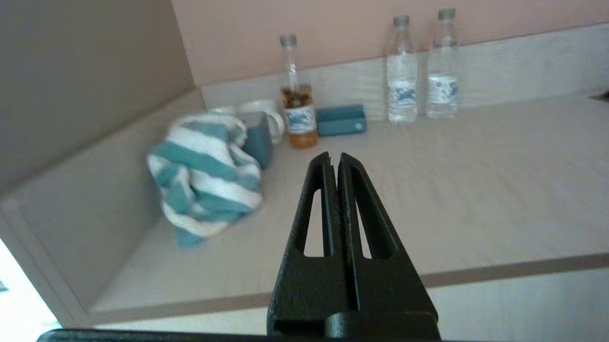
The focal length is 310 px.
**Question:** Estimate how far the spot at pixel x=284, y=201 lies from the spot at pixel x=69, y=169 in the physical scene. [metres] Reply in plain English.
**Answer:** Roughly 0.270 m.

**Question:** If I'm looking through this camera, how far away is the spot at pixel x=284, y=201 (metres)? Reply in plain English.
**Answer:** That's 0.483 m.

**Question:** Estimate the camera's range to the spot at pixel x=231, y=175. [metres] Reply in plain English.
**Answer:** Around 0.454 m.

